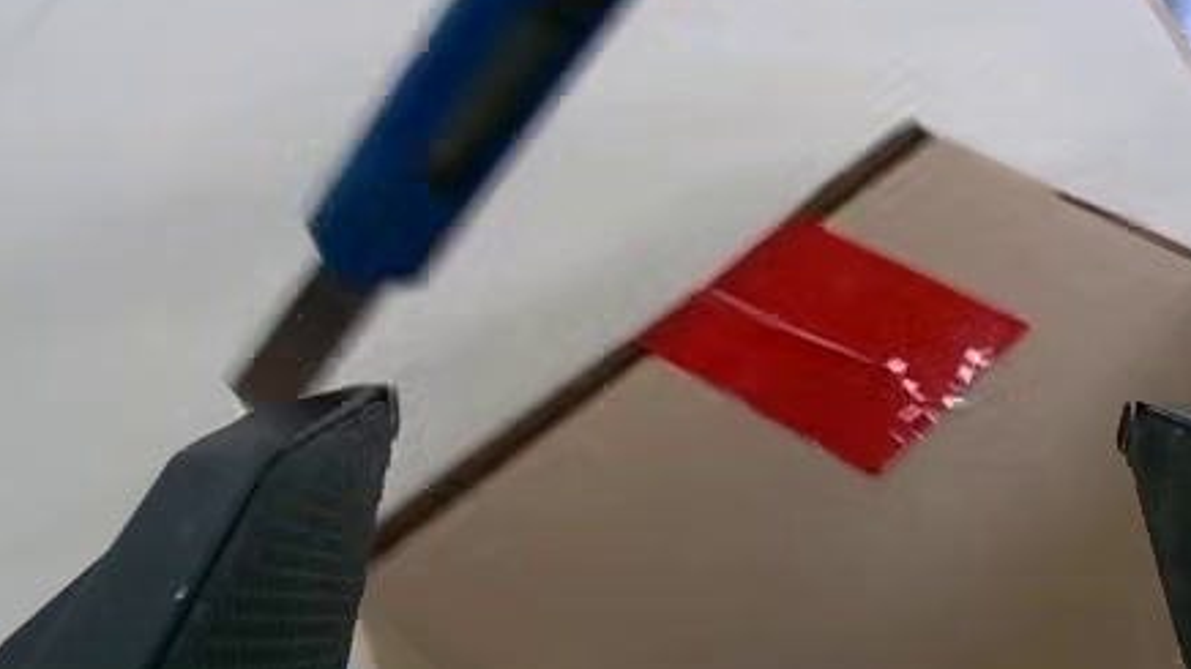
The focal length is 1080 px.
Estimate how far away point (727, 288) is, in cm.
17.4
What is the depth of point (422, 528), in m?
0.142
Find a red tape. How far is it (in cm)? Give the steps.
Pixel: (839, 342)
Edges: (725, 274), (956, 404)
Size in the image = sqrt((956 - 725)^2 + (404 - 274)^2) = 265 px
Real size: about 4.3 cm
Distance = focal length * real size / size in the image = 1080 * 4.3 / 265 = 17.5 cm
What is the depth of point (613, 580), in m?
0.136
